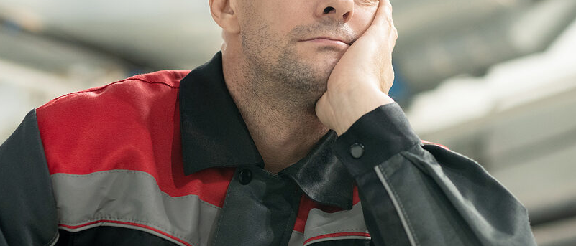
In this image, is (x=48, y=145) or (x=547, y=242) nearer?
(x=48, y=145)

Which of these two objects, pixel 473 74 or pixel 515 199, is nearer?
pixel 515 199

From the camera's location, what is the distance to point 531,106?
3963 mm

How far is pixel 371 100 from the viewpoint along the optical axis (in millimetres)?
1256

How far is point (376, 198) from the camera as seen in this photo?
1.18 metres

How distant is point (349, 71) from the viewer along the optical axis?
52.2 inches

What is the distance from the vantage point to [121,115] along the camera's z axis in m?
1.33

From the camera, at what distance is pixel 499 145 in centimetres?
487

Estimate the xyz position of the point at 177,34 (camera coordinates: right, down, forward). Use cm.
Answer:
(-50, -41, 402)

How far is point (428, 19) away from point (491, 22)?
0.92ft

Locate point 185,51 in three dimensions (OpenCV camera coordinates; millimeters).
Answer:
(-473, -336, 4114)

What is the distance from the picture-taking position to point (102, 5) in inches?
159

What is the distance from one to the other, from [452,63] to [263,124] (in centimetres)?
242

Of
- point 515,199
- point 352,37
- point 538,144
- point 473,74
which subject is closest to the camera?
point 515,199

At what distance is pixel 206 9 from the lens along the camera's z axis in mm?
3903

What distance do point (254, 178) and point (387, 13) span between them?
15.1 inches

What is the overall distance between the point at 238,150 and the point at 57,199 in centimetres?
27

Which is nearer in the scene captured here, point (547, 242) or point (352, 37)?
point (352, 37)

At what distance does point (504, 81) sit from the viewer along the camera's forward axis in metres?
4.61

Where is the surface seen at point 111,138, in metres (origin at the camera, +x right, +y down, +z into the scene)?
(-0.25, 0.02, 1.30)

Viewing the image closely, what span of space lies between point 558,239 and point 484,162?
94cm

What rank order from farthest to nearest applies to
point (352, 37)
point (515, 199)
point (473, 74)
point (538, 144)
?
1. point (538, 144)
2. point (473, 74)
3. point (352, 37)
4. point (515, 199)

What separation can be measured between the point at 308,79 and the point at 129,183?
12.5 inches
